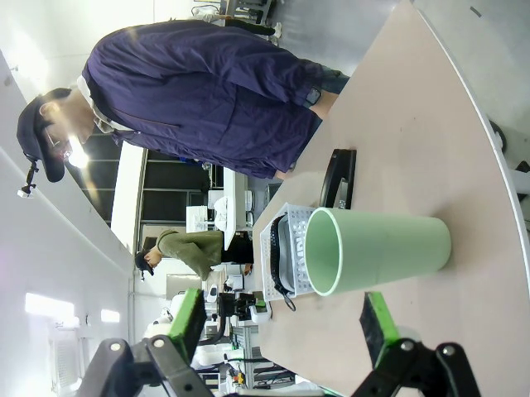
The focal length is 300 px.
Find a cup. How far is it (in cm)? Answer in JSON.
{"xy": [376, 249], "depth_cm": 25.7}
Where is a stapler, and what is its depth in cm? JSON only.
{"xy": [339, 178], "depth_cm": 51.8}
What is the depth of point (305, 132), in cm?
77.2
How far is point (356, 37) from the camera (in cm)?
179.6
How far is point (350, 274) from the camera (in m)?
0.25
